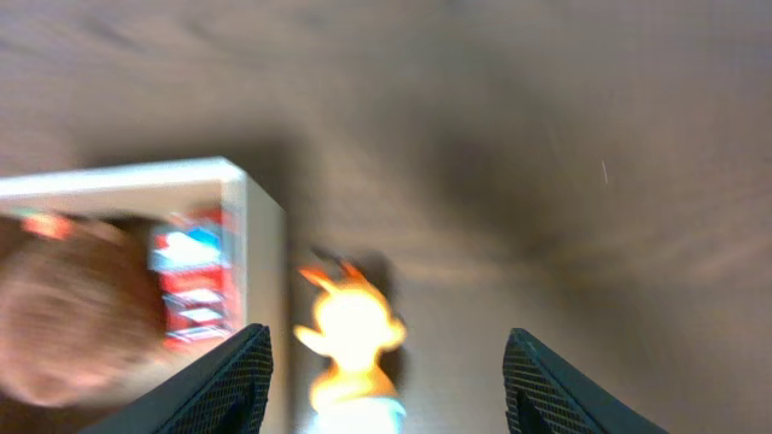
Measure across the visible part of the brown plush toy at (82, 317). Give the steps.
Real size ≈ 10.9 cm
Edge pixels: (82, 222), (82, 397)
Size in the image = 397 - 222 = 175 px
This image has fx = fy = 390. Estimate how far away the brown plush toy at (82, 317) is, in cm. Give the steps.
Distance from the camera = focal length · real size / size in the image = 390 · 10.9 / 175 = 24.3 cm
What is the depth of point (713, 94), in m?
0.331
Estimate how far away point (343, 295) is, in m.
0.265
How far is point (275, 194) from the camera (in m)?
0.318
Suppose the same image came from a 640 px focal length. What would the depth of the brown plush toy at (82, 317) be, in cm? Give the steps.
Distance from the camera = focal length · real size / size in the image = 640 · 10.9 / 175 = 39.9 cm
